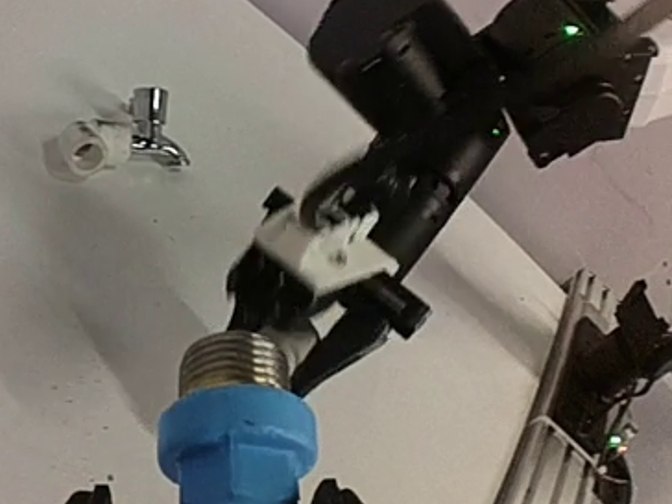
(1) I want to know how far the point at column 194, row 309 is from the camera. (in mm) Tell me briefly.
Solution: About 454 millimeters.
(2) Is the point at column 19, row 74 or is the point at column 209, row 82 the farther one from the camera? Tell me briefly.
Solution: The point at column 209, row 82 lies farther out.
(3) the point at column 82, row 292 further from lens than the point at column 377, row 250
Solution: Yes.
